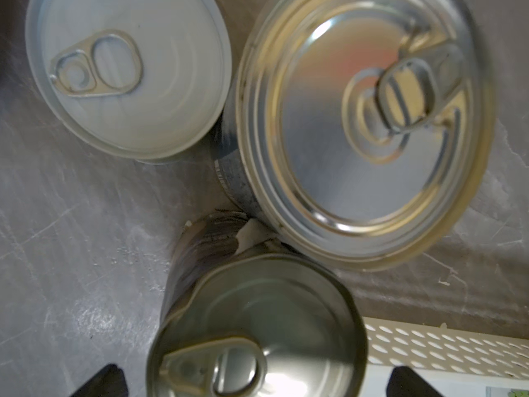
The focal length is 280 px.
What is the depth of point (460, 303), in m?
0.247
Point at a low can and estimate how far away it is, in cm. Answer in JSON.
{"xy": [128, 69], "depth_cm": 11.1}
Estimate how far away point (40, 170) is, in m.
0.162
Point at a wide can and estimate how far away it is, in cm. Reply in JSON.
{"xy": [363, 129], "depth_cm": 8.7}
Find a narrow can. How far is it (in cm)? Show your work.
Position in the image: (261, 327)
Opposite edges: (159, 327), (363, 377)
Size in pixels = √((363 - 159)² + (377 - 327)²) = 210 px
True size ≈ 7.2 cm
Distance from the camera = focal length × true size / size in pixels = 280 × 7.2 / 210 = 9.6 cm
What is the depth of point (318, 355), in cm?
9.4
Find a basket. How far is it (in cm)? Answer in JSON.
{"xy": [455, 348], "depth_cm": 18.7}
